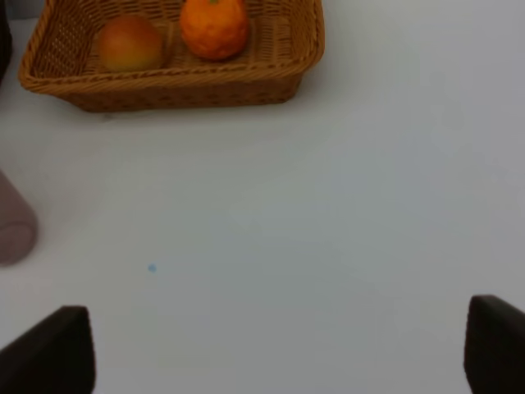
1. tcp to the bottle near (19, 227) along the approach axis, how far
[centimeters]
27.7
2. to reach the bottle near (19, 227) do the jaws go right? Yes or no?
No.
